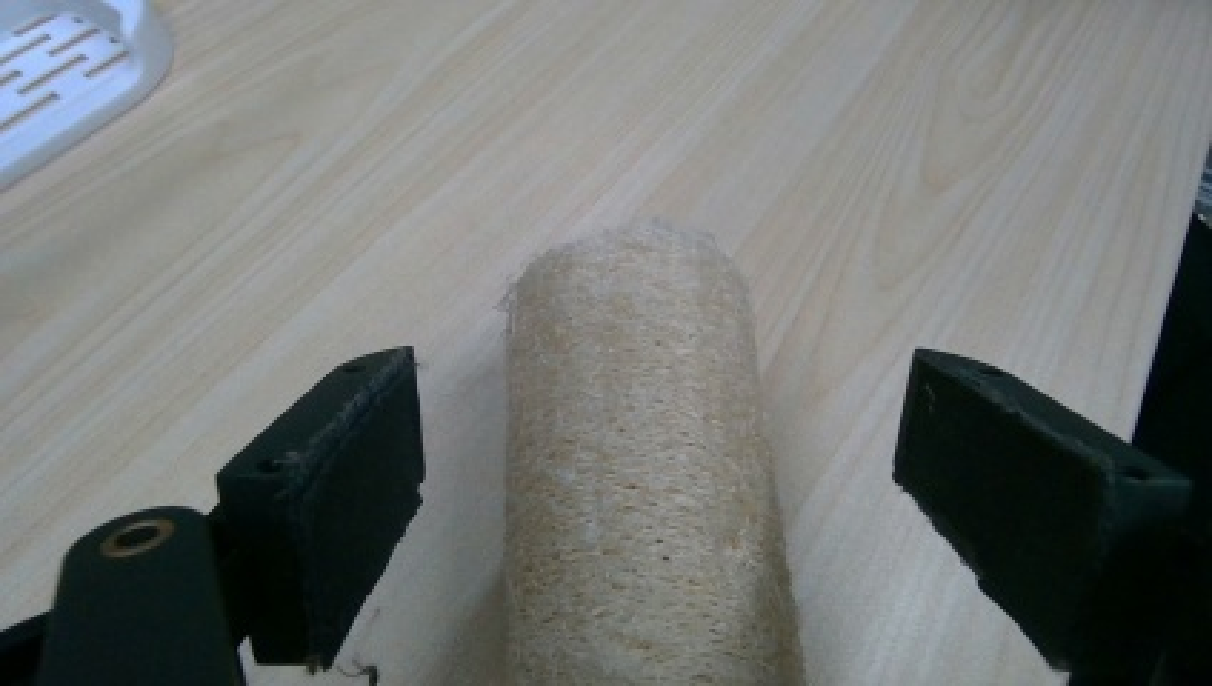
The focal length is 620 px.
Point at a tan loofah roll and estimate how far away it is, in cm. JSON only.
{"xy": [644, 564], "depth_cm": 8.6}
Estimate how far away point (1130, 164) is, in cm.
19.6
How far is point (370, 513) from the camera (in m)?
0.078
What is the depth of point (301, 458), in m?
0.065
